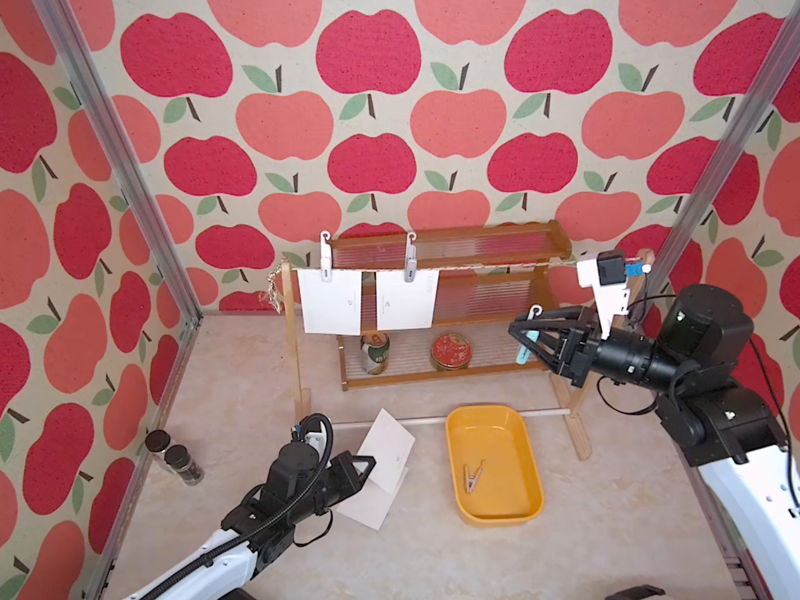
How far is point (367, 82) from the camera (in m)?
0.858
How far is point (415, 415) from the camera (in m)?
1.030
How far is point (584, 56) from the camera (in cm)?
83.0
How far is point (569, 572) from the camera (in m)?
0.824
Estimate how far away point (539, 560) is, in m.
0.839
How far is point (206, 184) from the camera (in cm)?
99.3
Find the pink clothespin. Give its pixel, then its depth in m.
(469, 483), 0.915 m
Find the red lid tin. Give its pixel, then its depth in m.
(450, 351), 1.102 m
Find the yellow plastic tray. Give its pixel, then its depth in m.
(495, 473), 0.933 m
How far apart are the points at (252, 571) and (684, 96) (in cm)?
108.0
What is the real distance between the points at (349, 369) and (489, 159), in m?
0.558
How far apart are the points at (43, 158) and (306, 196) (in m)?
0.464
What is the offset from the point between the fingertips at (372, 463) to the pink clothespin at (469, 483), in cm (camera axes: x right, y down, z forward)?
18.8, 6.0, 9.1
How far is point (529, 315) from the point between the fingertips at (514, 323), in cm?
2.1
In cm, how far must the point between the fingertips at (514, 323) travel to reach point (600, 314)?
10.6
